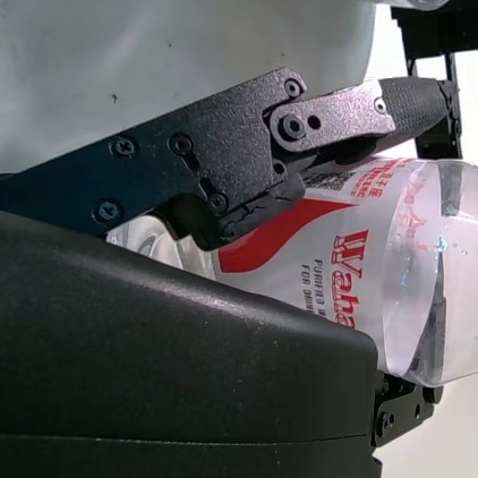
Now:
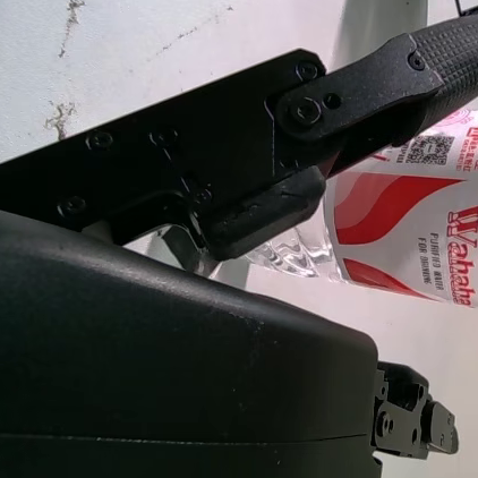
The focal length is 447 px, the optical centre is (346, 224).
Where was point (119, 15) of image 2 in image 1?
out of view
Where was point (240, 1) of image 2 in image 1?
out of view
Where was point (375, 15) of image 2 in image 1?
[172, 13]
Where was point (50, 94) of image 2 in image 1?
out of view
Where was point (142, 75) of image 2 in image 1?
out of view
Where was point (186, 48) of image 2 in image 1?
out of view
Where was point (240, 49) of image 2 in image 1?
out of view
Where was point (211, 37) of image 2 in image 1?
out of view
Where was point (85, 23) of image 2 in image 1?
out of view
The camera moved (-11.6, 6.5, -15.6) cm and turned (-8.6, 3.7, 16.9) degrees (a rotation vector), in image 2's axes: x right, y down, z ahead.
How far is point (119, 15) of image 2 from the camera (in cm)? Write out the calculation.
Match in image 1: out of view, so can't triangulate
Depth by eye ≈ 13.3 cm
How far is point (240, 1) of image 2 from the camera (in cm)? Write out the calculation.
Match in image 1: out of view, so can't triangulate
Depth by eye ≈ 18.1 cm
